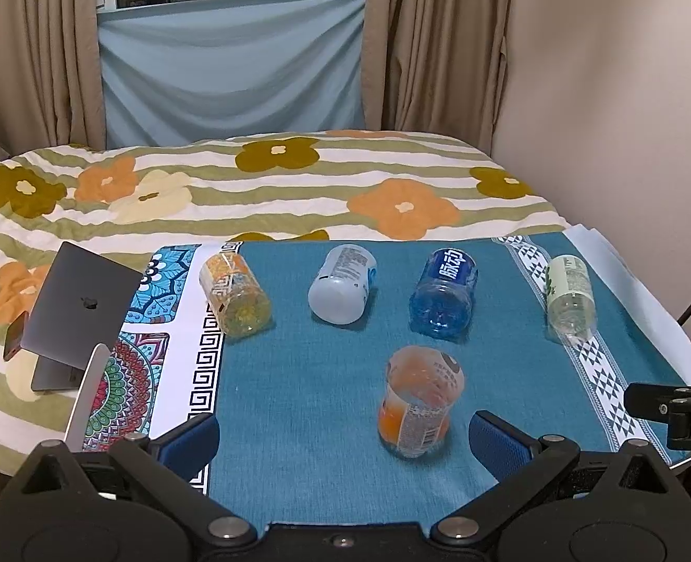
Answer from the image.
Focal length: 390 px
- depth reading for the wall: 30 inches
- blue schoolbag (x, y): not found
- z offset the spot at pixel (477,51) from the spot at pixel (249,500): 42 inches
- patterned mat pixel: (133,377)
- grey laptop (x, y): (78,309)
